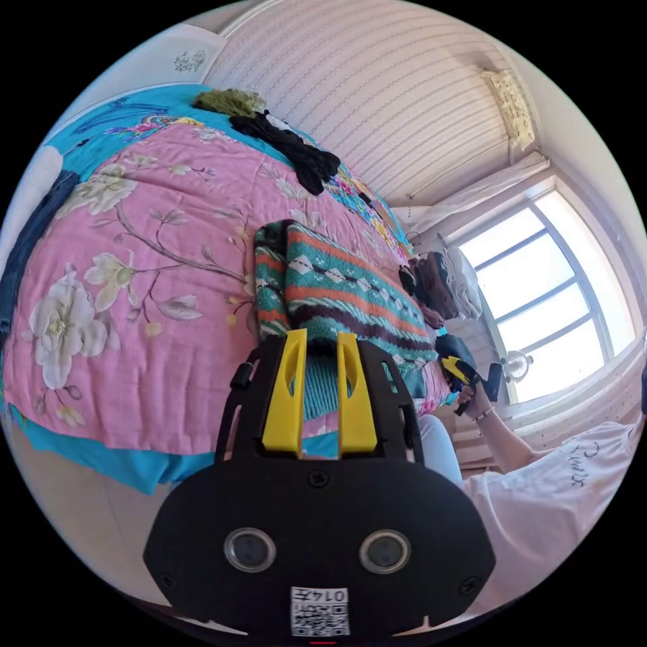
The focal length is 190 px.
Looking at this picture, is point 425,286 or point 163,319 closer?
point 163,319

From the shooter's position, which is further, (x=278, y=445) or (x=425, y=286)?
(x=425, y=286)

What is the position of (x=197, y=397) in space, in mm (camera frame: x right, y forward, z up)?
(-127, 155, -66)

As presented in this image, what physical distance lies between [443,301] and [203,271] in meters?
0.795

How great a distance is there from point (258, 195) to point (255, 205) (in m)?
0.047

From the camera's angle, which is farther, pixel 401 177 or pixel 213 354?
pixel 401 177

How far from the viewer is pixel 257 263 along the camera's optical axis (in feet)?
0.786

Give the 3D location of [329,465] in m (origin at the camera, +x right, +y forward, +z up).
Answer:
(0.001, 0.050, -0.041)

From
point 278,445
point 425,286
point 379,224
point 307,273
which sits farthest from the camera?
point 379,224

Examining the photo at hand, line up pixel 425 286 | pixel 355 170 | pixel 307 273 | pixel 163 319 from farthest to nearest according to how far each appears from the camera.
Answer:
pixel 355 170 > pixel 425 286 > pixel 307 273 > pixel 163 319

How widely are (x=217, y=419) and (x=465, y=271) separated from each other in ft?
2.921

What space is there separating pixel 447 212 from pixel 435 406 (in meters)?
1.818

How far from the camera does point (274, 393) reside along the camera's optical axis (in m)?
0.078

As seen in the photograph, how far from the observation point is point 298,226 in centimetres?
26.2

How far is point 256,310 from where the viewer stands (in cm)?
23.4

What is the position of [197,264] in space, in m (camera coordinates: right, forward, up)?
(-0.156, 0.191, 0.080)

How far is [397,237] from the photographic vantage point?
116.2 centimetres

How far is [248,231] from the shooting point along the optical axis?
26.7 centimetres

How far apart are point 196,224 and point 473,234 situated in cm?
229.7

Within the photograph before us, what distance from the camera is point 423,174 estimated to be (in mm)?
1295

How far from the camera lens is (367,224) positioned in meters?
0.779

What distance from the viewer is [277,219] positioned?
336 mm

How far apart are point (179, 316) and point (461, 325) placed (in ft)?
6.015
